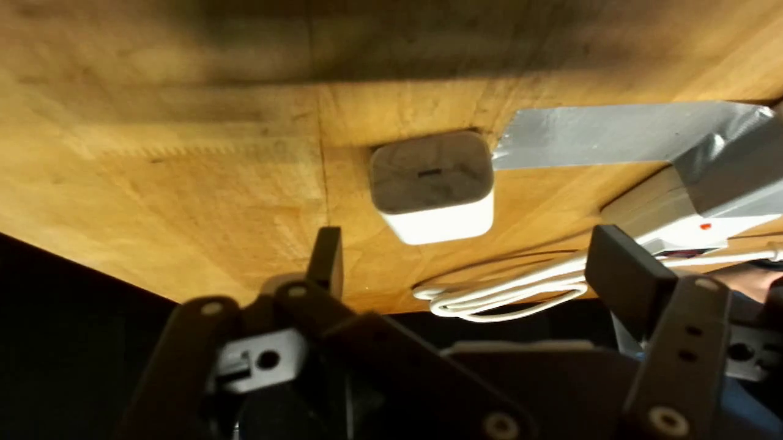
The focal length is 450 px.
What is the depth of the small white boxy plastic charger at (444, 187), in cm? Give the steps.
Actual size ≈ 4.0 cm
Opposite edges: (372, 198), (493, 180)
Apparent size = √((493 − 372)² + (198 − 180)²) = 122 px
Depth = focal length × actual size ÷ apparent size = 450 × 4.0 ÷ 122 = 14.8 cm
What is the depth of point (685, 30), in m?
0.12
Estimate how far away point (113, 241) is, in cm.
23.1
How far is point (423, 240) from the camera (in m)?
0.18
